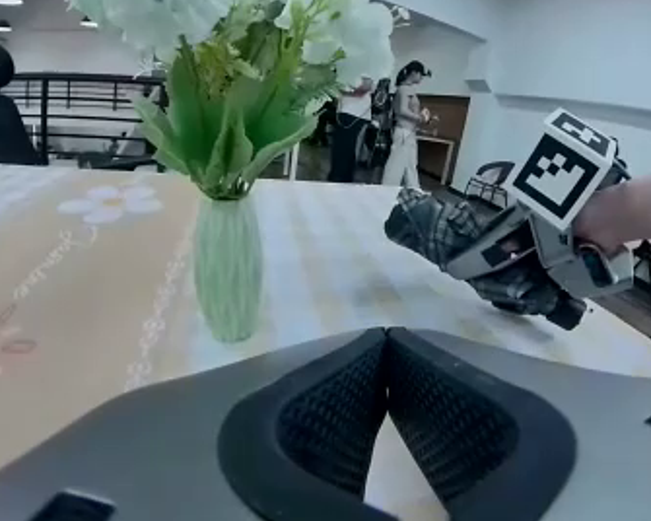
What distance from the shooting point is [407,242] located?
1.099 feet

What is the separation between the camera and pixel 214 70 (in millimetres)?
130

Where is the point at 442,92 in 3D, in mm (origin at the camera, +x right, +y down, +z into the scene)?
(1736, -2538, 3744)

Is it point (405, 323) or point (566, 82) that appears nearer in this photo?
point (405, 323)

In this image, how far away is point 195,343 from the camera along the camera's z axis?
0.273m

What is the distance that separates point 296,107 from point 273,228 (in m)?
0.331

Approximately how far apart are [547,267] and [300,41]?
264mm

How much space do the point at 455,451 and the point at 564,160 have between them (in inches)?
8.55

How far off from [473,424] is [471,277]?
0.245 meters

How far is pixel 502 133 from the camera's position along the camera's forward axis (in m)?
3.078

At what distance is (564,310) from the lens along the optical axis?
0.250 meters

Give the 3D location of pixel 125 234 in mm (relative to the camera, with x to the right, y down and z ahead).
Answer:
(-300, -27, 416)

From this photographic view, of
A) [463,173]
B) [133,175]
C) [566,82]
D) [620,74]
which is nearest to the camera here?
[133,175]

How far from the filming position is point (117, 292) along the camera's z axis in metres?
0.311

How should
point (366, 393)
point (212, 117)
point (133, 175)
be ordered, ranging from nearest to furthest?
1. point (366, 393)
2. point (212, 117)
3. point (133, 175)

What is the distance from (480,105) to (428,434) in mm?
4342

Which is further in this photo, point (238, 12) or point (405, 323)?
point (405, 323)

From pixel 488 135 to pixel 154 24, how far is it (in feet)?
13.732

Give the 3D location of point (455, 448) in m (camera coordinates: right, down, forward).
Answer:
(0.035, 0.057, 0.077)

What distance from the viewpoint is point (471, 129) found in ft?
11.558

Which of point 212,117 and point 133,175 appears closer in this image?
point 212,117

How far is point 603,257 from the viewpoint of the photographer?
198 millimetres

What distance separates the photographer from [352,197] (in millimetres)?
680
